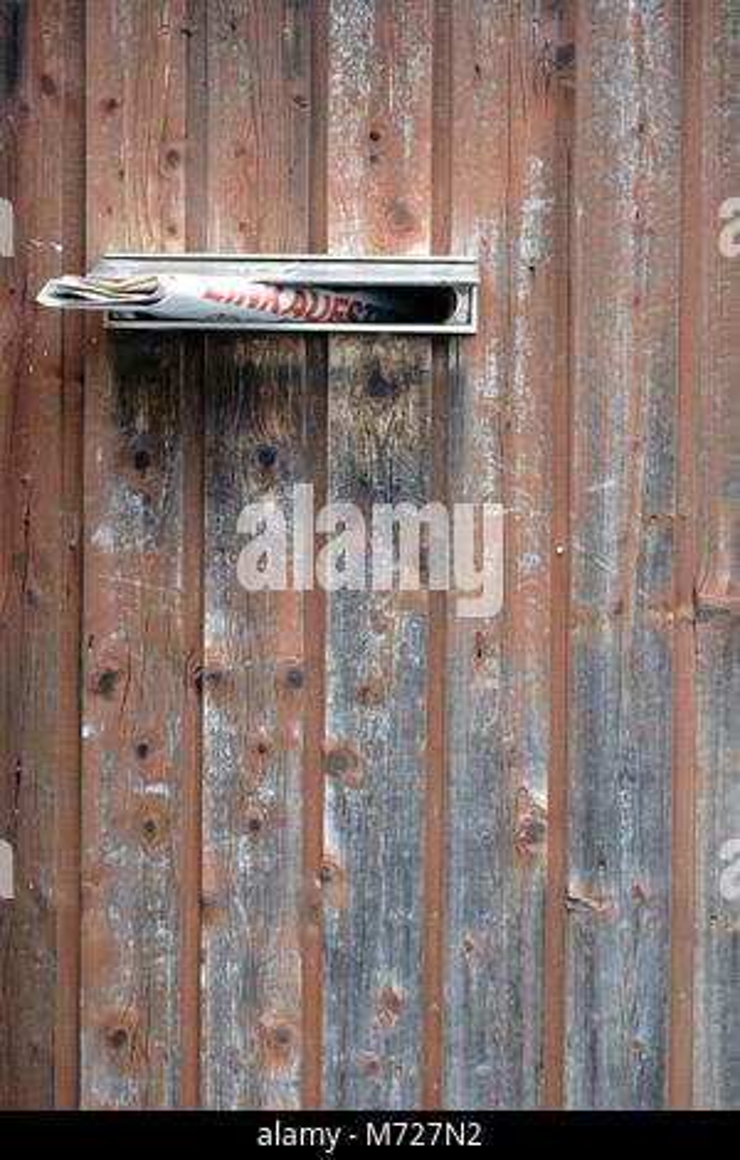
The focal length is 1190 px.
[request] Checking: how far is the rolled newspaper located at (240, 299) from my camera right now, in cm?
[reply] 102.3 centimeters
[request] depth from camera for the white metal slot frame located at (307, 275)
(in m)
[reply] 1.039 meters
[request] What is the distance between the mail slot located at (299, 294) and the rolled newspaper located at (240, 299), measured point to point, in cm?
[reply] 5.8 centimeters
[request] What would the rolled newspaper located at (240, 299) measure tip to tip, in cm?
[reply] 34.9 centimeters
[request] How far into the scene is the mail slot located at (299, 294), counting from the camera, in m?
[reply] 1.052 meters
